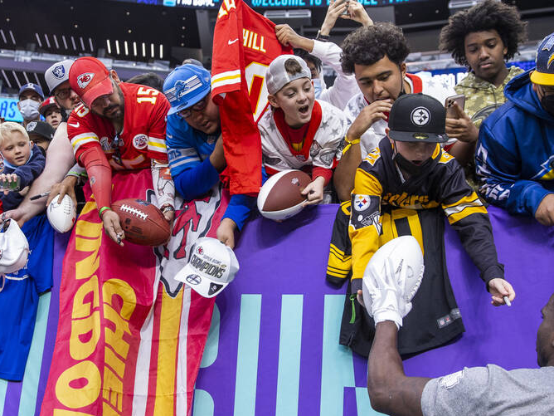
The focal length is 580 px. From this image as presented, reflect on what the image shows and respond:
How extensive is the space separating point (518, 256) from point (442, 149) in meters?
0.63

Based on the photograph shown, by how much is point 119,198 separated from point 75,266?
0.56 m

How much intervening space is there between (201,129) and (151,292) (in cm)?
107

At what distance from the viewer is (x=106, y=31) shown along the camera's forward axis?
2670cm

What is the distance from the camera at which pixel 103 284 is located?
3.45 meters

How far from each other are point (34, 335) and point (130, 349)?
800mm

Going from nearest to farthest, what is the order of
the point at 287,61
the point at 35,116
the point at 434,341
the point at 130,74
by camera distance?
1. the point at 434,341
2. the point at 287,61
3. the point at 35,116
4. the point at 130,74

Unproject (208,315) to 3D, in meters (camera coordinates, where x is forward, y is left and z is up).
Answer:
(3.34, 0.40, -0.63)

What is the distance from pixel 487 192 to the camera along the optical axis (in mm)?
3081

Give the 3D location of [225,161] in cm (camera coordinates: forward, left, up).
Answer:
(353, 32, 29)

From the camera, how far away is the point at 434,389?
6.46 ft

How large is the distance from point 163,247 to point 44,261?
35.5 inches

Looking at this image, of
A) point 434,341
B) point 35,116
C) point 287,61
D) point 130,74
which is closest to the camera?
point 434,341

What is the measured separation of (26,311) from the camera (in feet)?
12.2

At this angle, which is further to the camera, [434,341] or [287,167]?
[287,167]

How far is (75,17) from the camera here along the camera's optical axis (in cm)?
2546

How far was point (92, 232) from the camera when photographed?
377 centimetres

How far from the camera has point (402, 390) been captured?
203 centimetres

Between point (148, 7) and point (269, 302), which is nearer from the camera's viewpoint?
point (269, 302)

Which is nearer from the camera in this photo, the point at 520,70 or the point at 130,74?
the point at 520,70

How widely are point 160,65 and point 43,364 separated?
23626mm

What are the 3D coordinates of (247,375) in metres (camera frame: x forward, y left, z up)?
(3.17, 0.17, -0.93)

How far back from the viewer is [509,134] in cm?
296
